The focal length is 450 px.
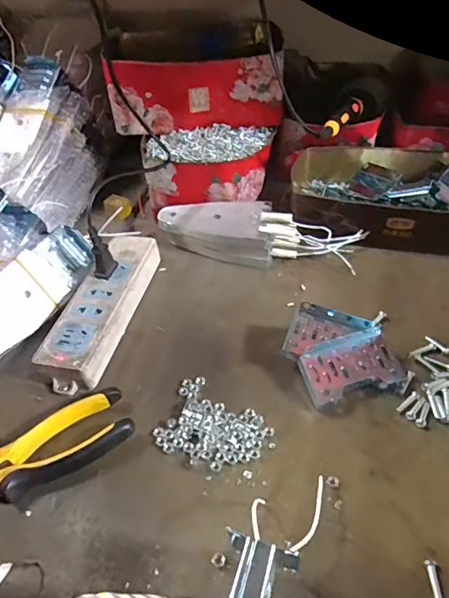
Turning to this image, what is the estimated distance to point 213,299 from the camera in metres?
0.471

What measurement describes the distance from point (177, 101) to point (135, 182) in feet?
0.492

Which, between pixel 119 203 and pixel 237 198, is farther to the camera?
pixel 119 203

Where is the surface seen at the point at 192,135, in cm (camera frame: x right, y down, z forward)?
(-3.9, -20.0, 55.2)

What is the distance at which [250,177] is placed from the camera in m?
0.519

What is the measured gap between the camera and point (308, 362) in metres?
0.373

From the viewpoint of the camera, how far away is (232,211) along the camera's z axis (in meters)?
0.518

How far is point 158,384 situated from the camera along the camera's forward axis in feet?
1.306

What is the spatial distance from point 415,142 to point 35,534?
548mm

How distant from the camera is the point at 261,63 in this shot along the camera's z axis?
0.504 meters

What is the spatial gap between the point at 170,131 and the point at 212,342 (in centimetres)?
28.8

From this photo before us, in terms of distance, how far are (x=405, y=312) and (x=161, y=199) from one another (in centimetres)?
30.6

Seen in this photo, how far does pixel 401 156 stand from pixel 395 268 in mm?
162

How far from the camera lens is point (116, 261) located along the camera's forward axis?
469 millimetres

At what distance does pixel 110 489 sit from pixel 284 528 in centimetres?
13.0

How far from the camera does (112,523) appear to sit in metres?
0.318

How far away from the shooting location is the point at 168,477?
336 millimetres

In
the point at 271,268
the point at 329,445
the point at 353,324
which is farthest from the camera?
the point at 271,268

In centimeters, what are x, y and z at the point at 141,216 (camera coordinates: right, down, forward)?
(-10.8, -10.8, 58.9)

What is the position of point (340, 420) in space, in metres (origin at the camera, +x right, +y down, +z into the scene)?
(0.093, 0.098, 0.362)

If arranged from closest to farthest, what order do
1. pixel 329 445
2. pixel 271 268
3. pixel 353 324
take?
pixel 329 445 → pixel 353 324 → pixel 271 268

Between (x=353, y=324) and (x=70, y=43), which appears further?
(x=70, y=43)

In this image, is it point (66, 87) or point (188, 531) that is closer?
point (188, 531)
